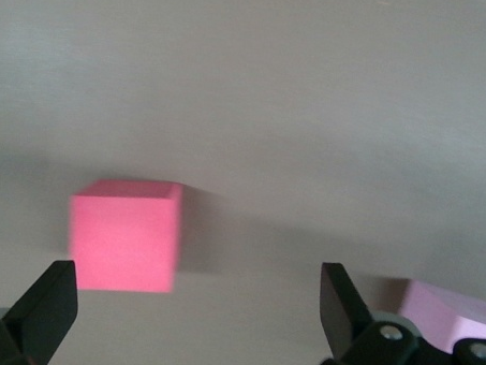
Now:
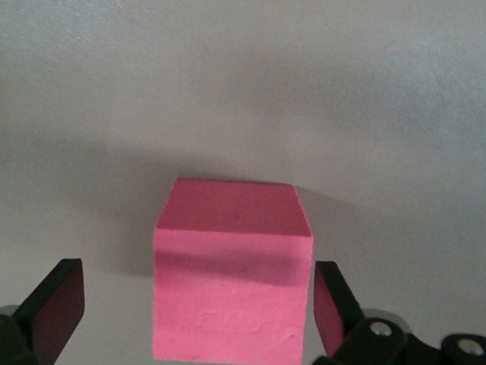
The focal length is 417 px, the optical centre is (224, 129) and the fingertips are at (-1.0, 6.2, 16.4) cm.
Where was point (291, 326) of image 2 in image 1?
[164, 263]
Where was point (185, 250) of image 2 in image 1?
[89, 209]
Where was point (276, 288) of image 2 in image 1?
[152, 236]
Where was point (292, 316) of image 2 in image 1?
[164, 255]
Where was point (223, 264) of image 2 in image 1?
[116, 219]
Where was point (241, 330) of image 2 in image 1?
[129, 265]
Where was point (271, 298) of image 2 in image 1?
[150, 243]
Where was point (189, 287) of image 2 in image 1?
[92, 234]
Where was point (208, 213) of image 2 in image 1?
[110, 191]
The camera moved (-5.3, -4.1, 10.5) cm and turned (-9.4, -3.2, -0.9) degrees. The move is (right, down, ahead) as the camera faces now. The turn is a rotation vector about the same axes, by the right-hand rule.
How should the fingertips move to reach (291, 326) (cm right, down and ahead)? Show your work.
In image 1: (164, 263)
Lens distortion: small
With the camera's turn undone = (164, 263) rotated by (9.4, 3.2, 0.9) degrees = (188, 189)
Disparity in y = 189 - 326 = -137 px
Pixels from centre = 189 - 129 = 60 px
Depth = (focal length · move down - pixels from centre · move ahead) / disparity = (417 · (-4.1) - 60 · 10.5) / (-137) = (-1709.7 - 630) / (-137) = -2339.7 / (-137) = 17.1 cm
Right of the camera = (x - centre x) · depth / focal length = (291 - 224) · 17.1 / 417 = 2.7 cm
Down from the camera = (y - centre y) · depth / focal length = (326 - 129) · 17.1 / 417 = 8.1 cm
From the fingertips = (right, down, depth) - fingertips = (2.7, 8.1, 17.1) - (-1.0, 6.2, 16.4) = (3.7, 1.9, 0.7) cm
Between the fingers? no
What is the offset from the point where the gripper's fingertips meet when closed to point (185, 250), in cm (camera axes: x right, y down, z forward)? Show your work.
In image 1: (89, 209)
Lens distortion: small
With the camera's turn undone = (89, 209) rotated by (9.4, 3.2, 0.9) degrees = (116, 137)
Disparity in y = 137 - 250 = -113 px
Pixels from centre = 137 - 129 = 8 px
Depth = (focal length · move down - pixels from centre · move ahead) / disparity = (417 · (-4.1) - 8 · 10.5) / (-113) = (-1709.7 - 84) / (-113) = -1793.7 / (-113) = 15.9 cm
Right of the camera = (x - centre x) · depth / focal length = (185 - 224) · 15.9 / 417 = -1.5 cm
Down from the camera = (y - centre y) · depth / focal length = (250 - 129) · 15.9 / 417 = 4.6 cm
From the fingertips = (right, down, depth) - fingertips = (-1.5, 4.6, 15.9) - (-1.0, 6.2, 16.4) = (-0.5, -1.6, -0.5) cm
Between the fingers? maybe
